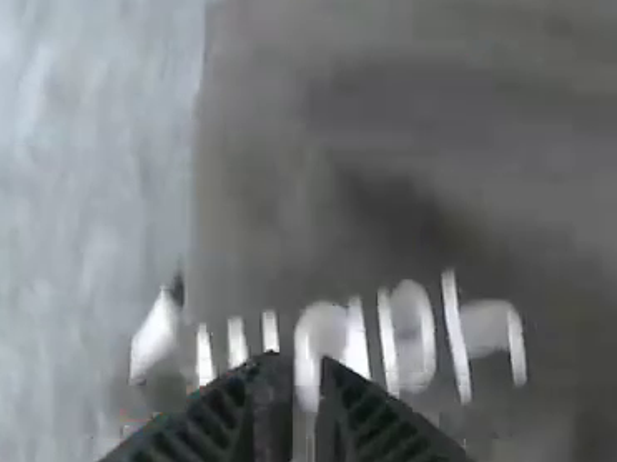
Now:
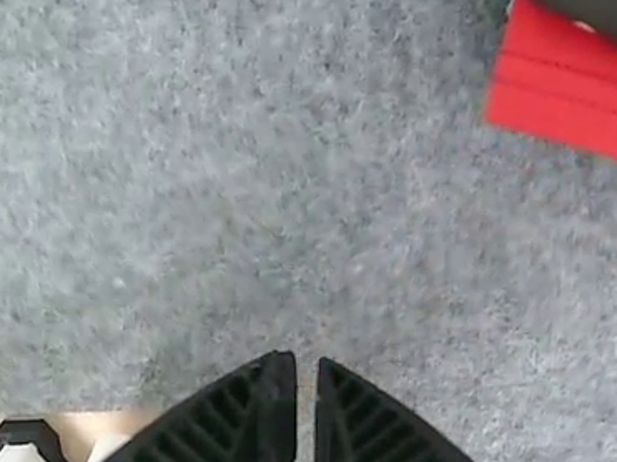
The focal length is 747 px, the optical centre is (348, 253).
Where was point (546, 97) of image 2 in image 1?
out of view
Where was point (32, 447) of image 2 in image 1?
out of view
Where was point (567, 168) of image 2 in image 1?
out of view
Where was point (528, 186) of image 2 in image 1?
out of view
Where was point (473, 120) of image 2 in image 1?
hidden
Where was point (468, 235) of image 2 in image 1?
out of view
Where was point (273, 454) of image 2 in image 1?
on the gripper
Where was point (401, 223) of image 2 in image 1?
out of view
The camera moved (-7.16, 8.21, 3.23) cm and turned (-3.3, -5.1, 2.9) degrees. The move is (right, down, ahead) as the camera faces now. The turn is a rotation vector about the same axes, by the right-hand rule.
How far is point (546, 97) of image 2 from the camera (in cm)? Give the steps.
Match in image 1: out of view, so can't triangulate
Estimated depth ≈ 16.8 cm
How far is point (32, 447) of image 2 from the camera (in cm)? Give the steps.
Match in image 1: out of view, so can't triangulate
Estimated depth ≈ 23.7 cm
